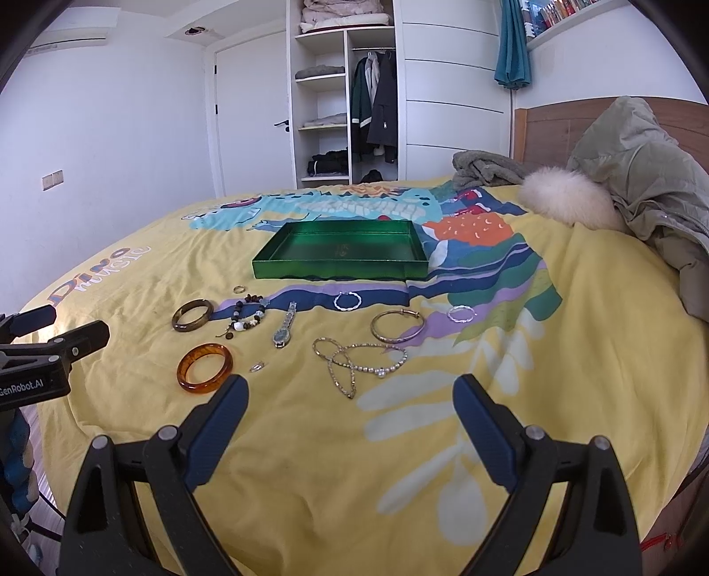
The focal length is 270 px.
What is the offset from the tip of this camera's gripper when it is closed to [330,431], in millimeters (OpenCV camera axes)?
(-19, 80, 90)

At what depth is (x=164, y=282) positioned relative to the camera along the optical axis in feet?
1.542

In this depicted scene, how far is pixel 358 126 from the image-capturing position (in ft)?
5.094

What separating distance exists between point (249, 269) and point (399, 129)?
1451 millimetres

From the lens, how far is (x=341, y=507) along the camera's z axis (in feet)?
0.536

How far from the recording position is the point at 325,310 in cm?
38.0

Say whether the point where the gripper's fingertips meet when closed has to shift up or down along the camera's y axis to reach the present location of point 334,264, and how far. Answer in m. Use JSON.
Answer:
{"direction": "up", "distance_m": 0.092}

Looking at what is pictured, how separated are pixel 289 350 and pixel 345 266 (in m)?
0.181

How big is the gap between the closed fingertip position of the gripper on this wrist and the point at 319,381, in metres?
0.153

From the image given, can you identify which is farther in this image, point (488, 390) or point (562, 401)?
point (488, 390)

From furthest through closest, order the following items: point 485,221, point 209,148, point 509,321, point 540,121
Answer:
point 209,148, point 540,121, point 485,221, point 509,321

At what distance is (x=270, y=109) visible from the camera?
76.37 inches

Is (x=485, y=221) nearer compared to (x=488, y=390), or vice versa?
(x=488, y=390)

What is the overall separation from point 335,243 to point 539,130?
1.181m

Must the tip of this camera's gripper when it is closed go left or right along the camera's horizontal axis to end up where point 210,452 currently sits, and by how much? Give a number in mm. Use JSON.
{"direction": "left", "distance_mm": 46}

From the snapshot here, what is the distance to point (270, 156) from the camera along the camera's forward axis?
7.192 ft

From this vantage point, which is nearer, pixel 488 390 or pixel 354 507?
pixel 354 507

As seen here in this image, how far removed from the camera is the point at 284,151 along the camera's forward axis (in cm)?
214.4

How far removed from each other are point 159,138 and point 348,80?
161.6 cm

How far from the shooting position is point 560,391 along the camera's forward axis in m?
0.180

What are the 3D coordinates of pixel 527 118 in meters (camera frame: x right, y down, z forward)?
(0.916, -0.934, 0.958)

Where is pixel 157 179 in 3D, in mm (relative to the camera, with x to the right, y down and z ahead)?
(-1625, -1001, 1702)

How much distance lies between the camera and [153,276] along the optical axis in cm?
50.1

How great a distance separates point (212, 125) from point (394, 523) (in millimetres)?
3060

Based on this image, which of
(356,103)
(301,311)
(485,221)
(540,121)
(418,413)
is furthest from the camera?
(356,103)

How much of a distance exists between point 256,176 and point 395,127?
147.5cm

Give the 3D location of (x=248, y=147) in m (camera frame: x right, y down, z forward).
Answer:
(-0.973, -1.440, 2.172)
